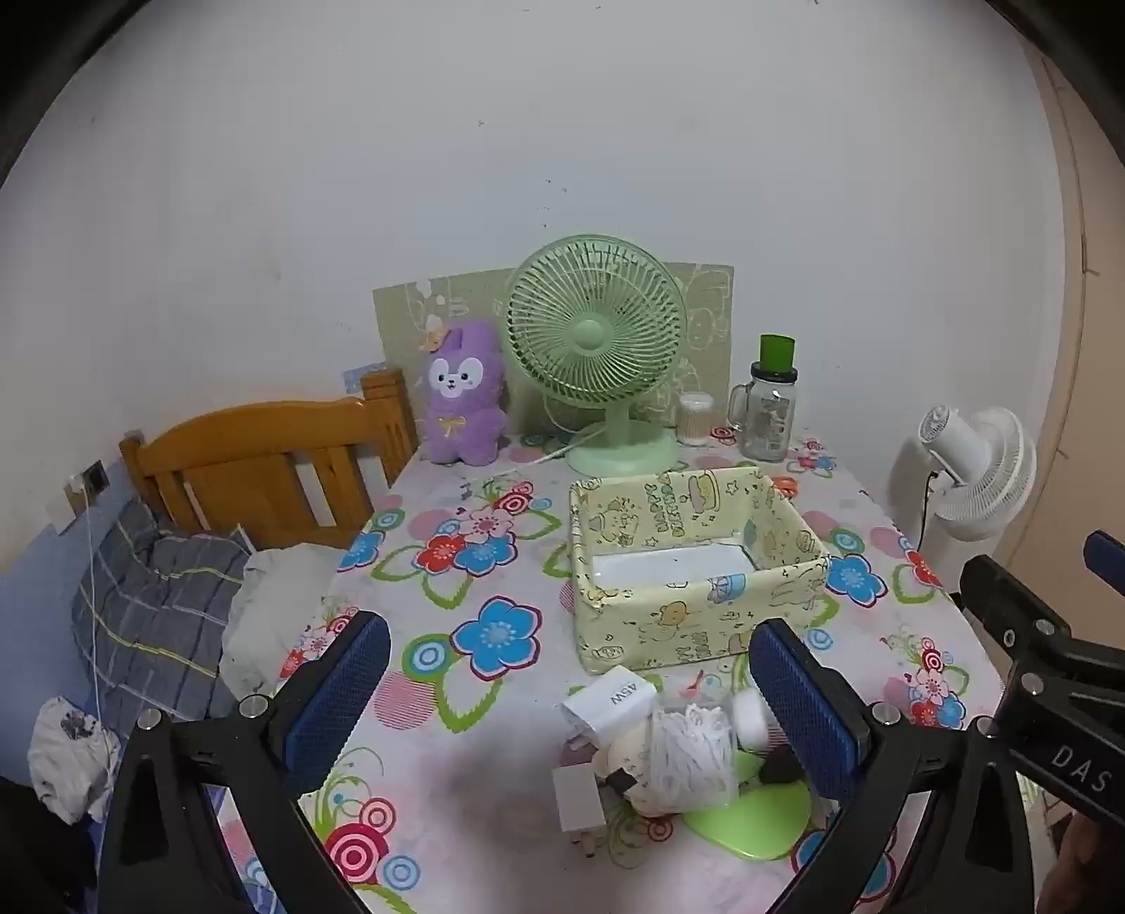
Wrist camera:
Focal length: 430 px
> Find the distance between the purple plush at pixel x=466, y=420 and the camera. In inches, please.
The camera is 25 in from the purple plush at pixel x=466, y=420.
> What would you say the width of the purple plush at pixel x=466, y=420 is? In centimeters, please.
11 cm or so.
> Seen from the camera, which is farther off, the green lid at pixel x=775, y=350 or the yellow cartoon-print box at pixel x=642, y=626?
I'd go with the green lid.
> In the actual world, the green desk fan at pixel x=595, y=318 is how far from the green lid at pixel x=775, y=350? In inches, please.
11 in
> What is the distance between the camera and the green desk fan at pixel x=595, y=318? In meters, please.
Approximately 0.45 m.
